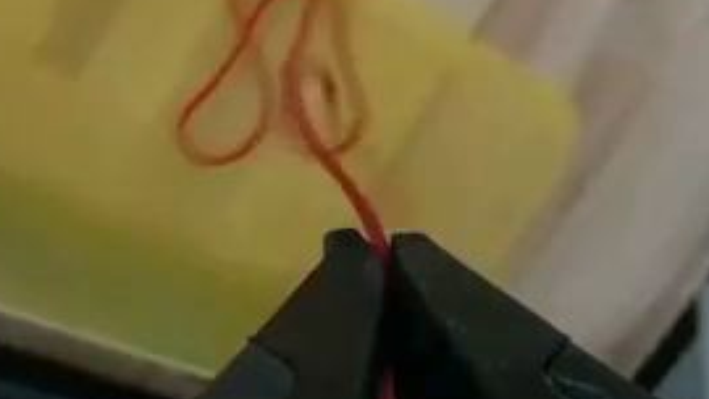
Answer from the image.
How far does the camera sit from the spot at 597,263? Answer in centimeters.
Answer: The spot at 597,263 sits about 39.6 cm away.
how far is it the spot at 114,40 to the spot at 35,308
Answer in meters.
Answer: Roughly 0.087 m.
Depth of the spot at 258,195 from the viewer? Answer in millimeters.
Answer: I'd estimate 312 mm.
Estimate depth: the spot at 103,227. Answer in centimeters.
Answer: 29.4 cm, roughly.
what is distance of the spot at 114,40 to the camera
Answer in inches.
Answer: Its depth is about 10.5 in.
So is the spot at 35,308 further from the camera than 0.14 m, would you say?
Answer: Yes.
